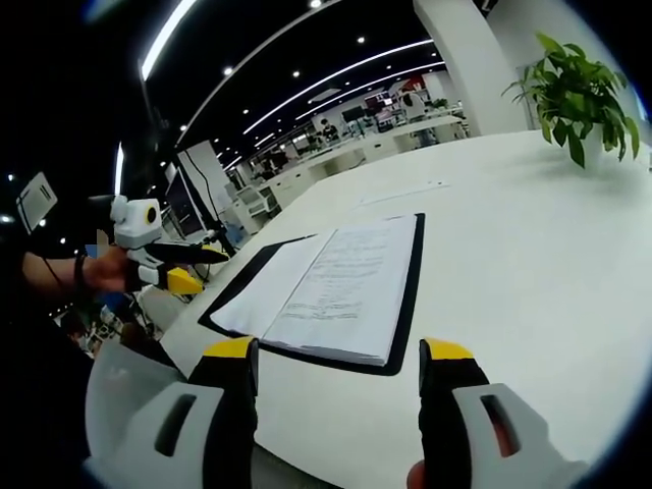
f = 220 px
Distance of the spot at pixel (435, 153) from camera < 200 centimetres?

yes

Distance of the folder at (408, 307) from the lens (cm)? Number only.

23.7

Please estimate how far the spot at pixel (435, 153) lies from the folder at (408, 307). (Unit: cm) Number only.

78.4

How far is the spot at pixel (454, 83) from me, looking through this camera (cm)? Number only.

185.2

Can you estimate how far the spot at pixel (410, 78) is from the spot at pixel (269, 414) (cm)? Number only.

770.0

